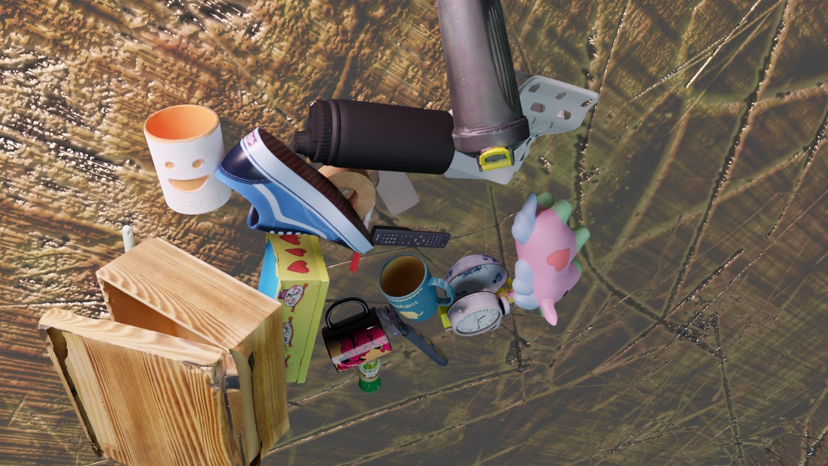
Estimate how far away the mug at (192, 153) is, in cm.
70.8
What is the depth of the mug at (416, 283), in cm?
97.2
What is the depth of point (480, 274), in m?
0.996
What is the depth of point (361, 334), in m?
0.965
